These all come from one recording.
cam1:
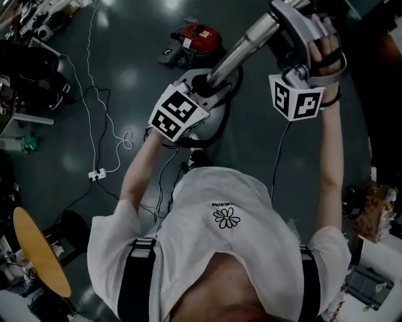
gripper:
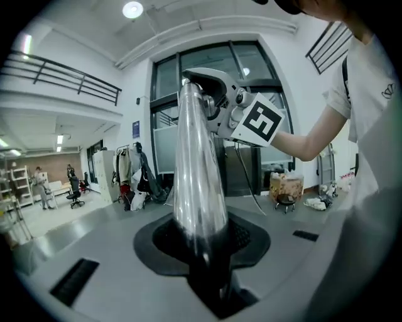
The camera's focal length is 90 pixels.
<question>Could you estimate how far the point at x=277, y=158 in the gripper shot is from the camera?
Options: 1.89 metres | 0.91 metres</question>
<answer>1.89 metres</answer>
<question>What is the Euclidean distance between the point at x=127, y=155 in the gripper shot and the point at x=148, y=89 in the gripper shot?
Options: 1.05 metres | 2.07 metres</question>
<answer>2.07 metres</answer>
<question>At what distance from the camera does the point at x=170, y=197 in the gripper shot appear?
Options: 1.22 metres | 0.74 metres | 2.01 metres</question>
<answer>2.01 metres</answer>
